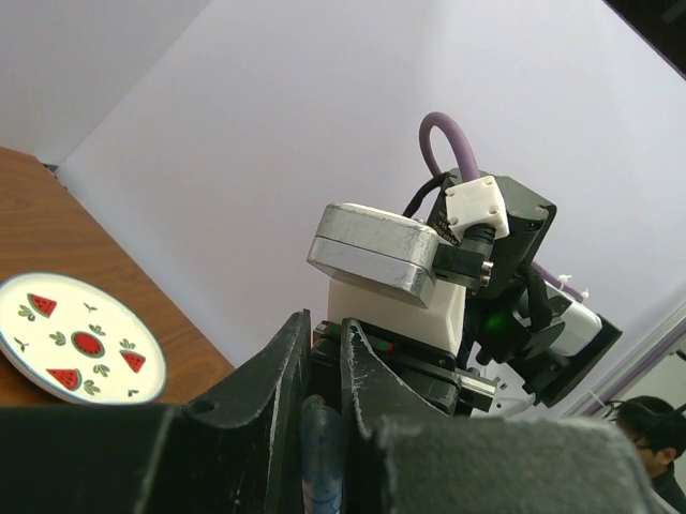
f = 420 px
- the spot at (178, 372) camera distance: 60.2 centimeters
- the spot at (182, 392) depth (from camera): 57.3 centimeters
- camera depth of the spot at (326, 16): 79.1 centimeters
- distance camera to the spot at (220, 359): 72.9 centimeters
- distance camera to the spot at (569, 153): 74.6 centimeters
